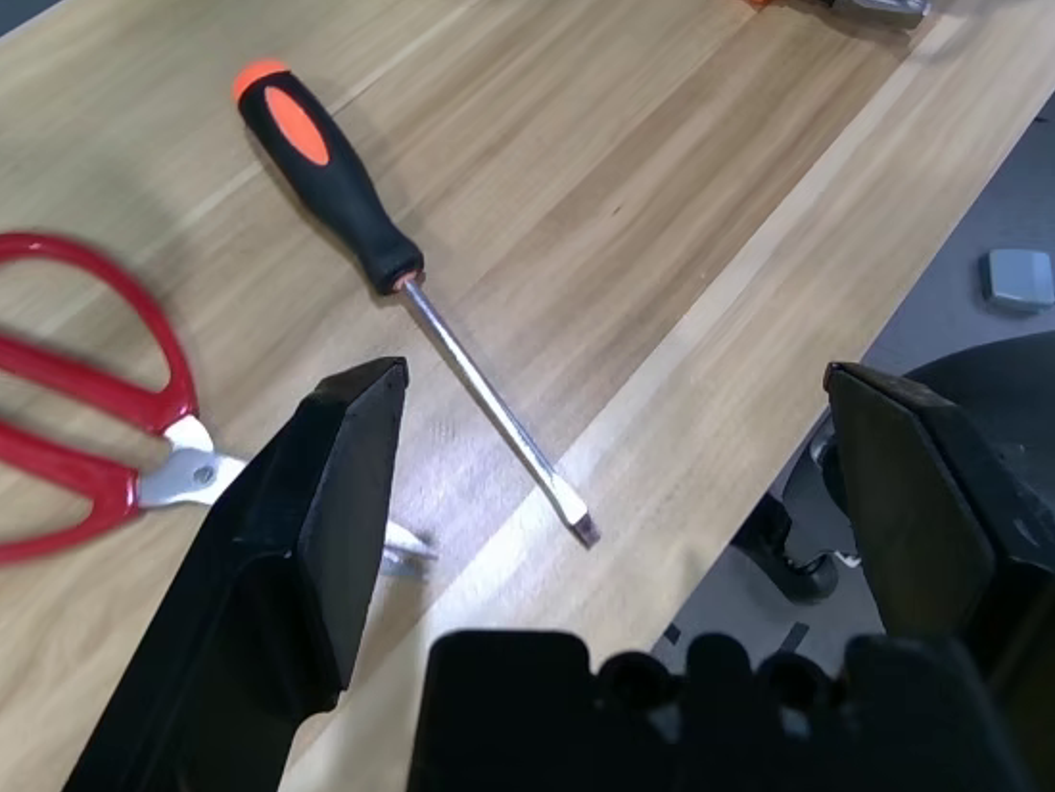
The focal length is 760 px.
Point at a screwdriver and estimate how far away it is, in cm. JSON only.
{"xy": [288, 119], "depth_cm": 22.8}
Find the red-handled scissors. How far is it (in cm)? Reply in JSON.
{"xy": [194, 474], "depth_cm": 20.8}
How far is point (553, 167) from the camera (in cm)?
25.9
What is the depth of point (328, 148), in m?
0.229
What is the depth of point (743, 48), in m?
0.286
